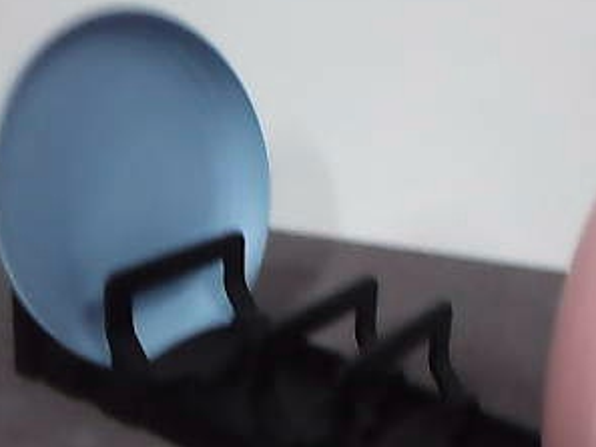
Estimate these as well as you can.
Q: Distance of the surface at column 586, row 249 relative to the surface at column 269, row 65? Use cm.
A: ~48.5 cm
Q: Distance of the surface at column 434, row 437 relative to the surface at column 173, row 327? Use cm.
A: ~16.9 cm
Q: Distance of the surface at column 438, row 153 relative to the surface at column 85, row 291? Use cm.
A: ~34.3 cm
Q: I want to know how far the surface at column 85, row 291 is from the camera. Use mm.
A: ~502 mm
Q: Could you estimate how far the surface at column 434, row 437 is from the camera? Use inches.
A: ~17.8 in
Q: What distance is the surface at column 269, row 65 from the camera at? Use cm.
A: ~74.5 cm
